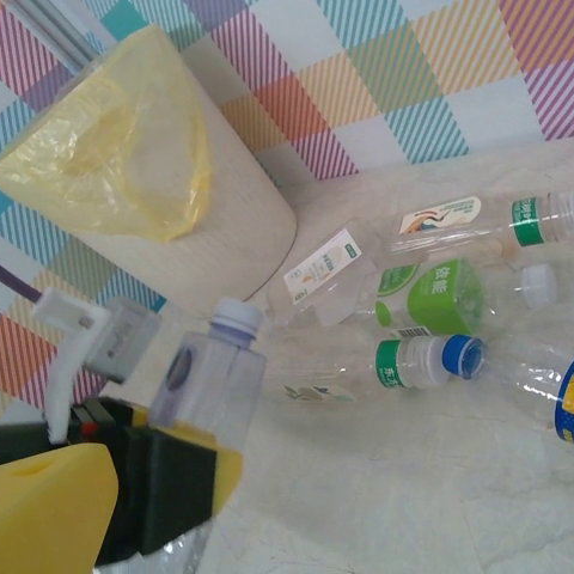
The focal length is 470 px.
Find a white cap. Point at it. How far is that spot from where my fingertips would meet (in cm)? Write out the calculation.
Where the fingertips would meet: at (347, 465), depth ≈ 9.3 cm
White cap: at (538, 278), depth ≈ 34.2 cm
Forward = object depth - fingertip depth = 34.2 - 9.3 = 24.9 cm
Right of the fingertips ≈ 14.4 cm
Down from the fingertips ≈ -4.3 cm
Distance = sqrt(forward^2 + right^2 + down^2) = sqrt(24.9^2 + 14.4^2 + (-4.3)^2) = 29.1 cm
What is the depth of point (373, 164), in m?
0.657
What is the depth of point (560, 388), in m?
0.267
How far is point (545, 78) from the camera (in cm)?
45.3
